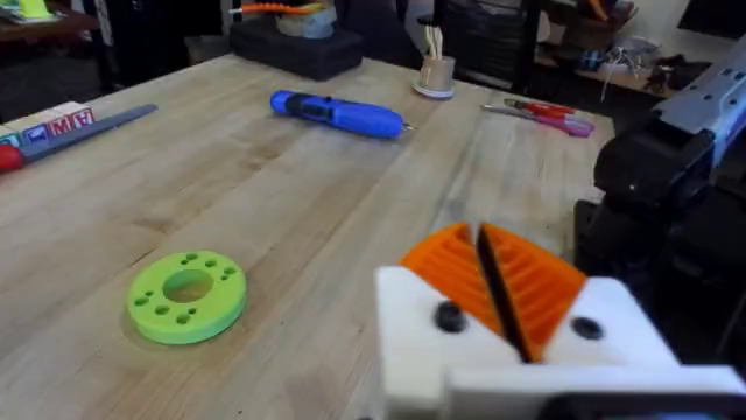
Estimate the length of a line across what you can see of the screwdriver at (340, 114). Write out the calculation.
Actual span: about 22.6 cm
Opposite edges: (270, 100), (413, 129)
Span in pixels = sqrt((413 - 270)^2 + (129 - 100)^2) = 146 px
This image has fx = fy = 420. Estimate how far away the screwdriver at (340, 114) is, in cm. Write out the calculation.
Distance from the camera = focal length * actual span / span in pixels = 420 * 22.6 / 146 = 65.0 cm
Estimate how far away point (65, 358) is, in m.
0.30
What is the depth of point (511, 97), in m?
0.87
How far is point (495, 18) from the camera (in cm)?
158.8
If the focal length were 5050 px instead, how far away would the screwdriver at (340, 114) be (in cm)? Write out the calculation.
Distance from the camera = focal length * actual span / span in pixels = 5050 * 22.6 / 146 = 781.7 cm
